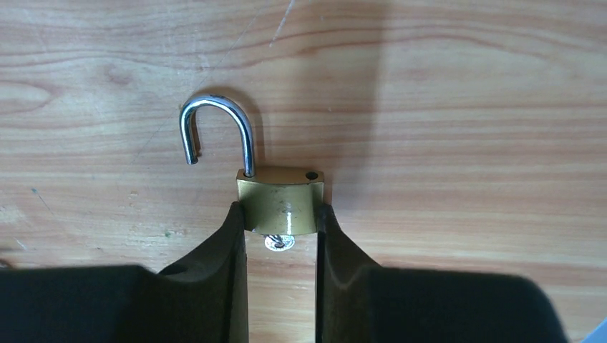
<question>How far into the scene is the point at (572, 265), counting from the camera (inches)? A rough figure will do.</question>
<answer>Estimated at 7in.</answer>
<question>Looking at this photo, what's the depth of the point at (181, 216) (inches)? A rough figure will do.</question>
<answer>6in from the camera.</answer>
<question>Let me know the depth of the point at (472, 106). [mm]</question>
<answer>About 117mm from the camera.</answer>
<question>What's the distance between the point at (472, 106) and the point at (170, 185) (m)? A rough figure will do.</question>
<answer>About 0.14m apart.</answer>
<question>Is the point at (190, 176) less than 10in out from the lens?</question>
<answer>Yes</answer>
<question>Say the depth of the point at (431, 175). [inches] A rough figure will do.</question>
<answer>Maybe 5in.</answer>
